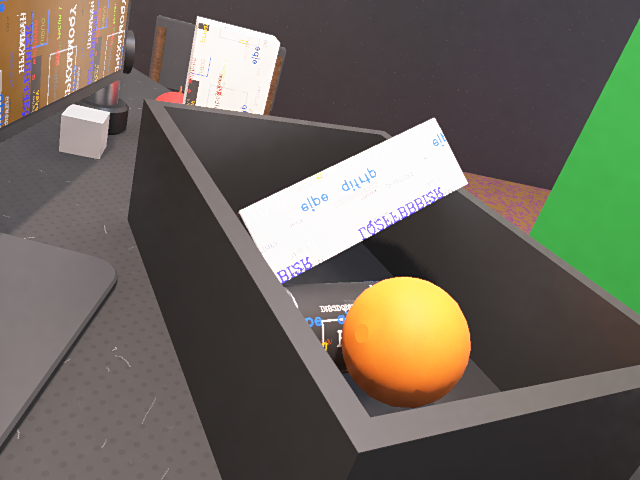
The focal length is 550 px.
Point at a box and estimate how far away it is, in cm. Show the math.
Pixel: (352, 200)
Edges: (334, 165), (369, 235)
Apparent size = sqrt((369 - 334)^2 + (235 - 165)^2) = 78 px
Actual size: about 5.5 cm
Depth = focal length * actual size / apparent size = 550 * 5.5 / 78 = 38.8 cm
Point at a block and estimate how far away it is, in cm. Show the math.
Pixel: (84, 131)
Edges: (79, 154), (88, 108)
Apparent size = sqrt((88 - 79)^2 + (154 - 108)^2) = 47 px
Actual size: about 5.4 cm
Depth = focal length * actual size / apparent size = 550 * 5.4 / 47 = 63.2 cm
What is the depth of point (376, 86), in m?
3.838
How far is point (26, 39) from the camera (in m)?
0.359
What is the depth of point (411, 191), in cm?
40.7
